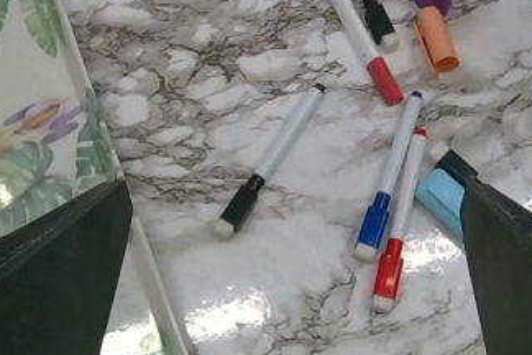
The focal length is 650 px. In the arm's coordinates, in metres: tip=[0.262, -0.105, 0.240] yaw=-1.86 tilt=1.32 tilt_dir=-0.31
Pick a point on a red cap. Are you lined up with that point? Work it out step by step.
Red cap: at (378, 68)
Where the gripper would land if lowered straight down: (286, 326)
Error right in the picture ≈ 0.054 m
Error up in the picture ≈ 0.155 m
Picture right, in the arm's axes = (cos(yaw), sin(yaw)) = (cos(-1.86), sin(-1.86)) = (-0.285, -0.958)
Picture up, in the arm's axes = (-sin(yaw), cos(yaw)) = (0.958, -0.285)
Move = error right × picture right + error up × picture up = 0.054 × (-0.285, -0.958) + 0.155 × (0.958, -0.285) = (0.133, -0.096) m
New position = tip + move = (0.262, -0.105) + (0.133, -0.096) = (0.395, -0.201) m
Length of the move = √(0.133² + (-0.096)²) = 0.164 m
Lined up (within 0.02 m)? 0.164 ≥ 0.02, so no
